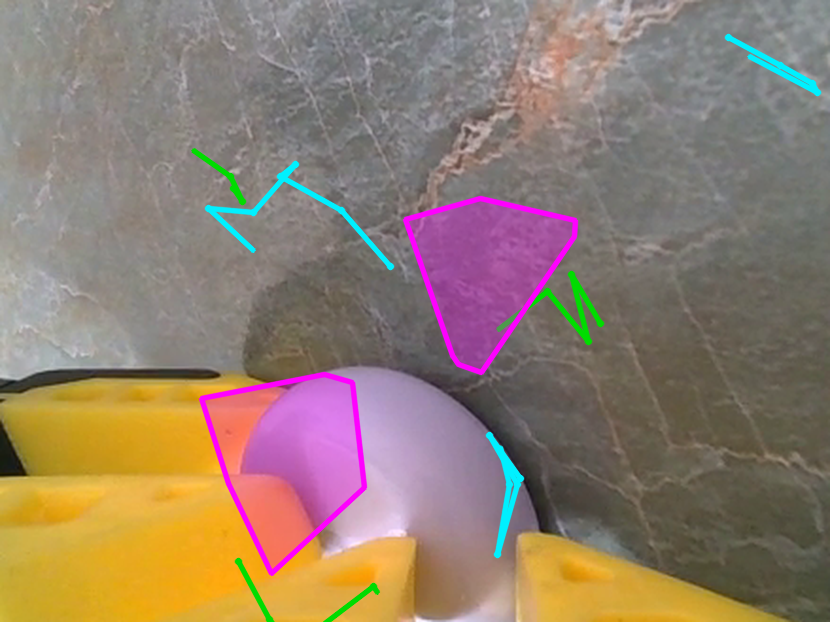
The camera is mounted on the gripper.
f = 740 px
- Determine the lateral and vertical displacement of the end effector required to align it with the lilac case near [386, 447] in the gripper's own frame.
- 11 millimeters left and 12 millimeters up
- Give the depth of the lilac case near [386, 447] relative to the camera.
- 95 millimeters
